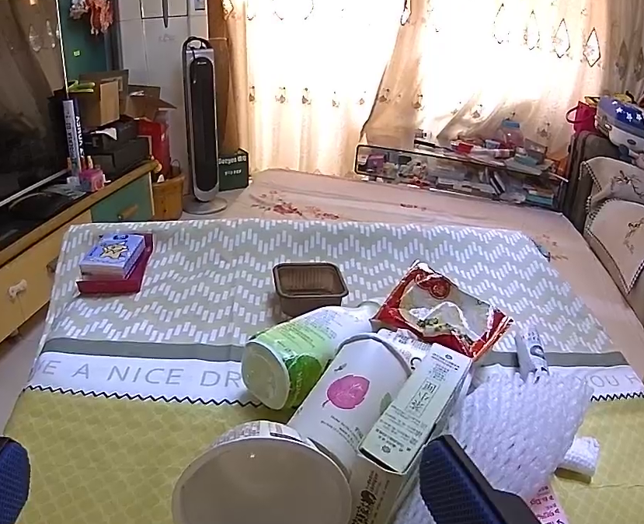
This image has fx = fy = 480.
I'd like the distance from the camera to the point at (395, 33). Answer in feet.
The camera is 8.8 ft from the point at (395, 33).

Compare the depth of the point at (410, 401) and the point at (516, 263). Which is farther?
That's the point at (516, 263).

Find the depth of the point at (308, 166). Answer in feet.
Approximately 10.0 ft.

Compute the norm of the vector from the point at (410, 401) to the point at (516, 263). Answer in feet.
It's about 1.3 ft.

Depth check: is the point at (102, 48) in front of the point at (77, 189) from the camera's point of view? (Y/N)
N

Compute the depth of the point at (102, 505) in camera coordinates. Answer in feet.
0.8 ft.

